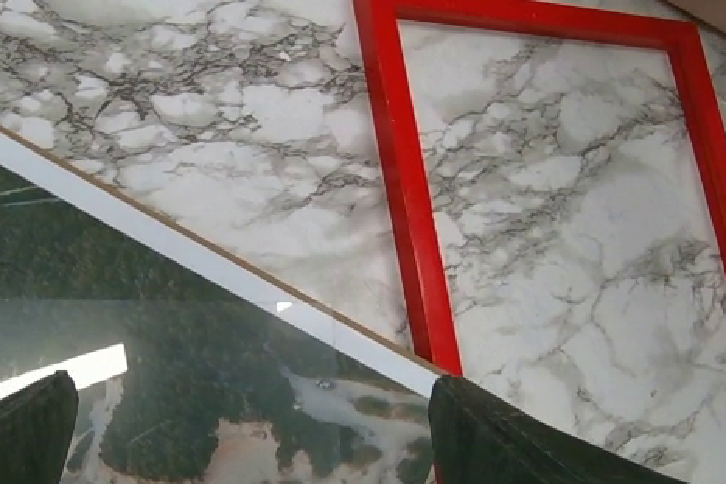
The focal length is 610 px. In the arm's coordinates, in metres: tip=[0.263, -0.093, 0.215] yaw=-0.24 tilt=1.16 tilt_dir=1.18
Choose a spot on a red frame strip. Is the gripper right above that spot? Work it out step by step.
Red frame strip: at (381, 3)
Spot straight below the gripper: (150, 438)
Gap right in the image ≈ 0.140 m
Gap up in the image ≈ 0.296 m
Image right, in the arm's axes = (cos(yaw), sin(yaw)) = (cos(-0.24), sin(-0.24)) = (0.971, -0.238)
Image up, in the arm's axes = (-sin(yaw), cos(yaw)) = (0.238, 0.971)
Move = gap right × image right + gap up × image up = 0.140 × (0.971, -0.238) + 0.296 × (0.238, 0.971) = (0.206, 0.254) m
Goal = tip + move = (0.263, -0.093) + (0.206, 0.254) = (0.469, 0.161) m
Length of the move = √(0.206² + 0.254²) = 0.327 m
Lined up (within 0.02 m)? 0.327 ≥ 0.02, so no
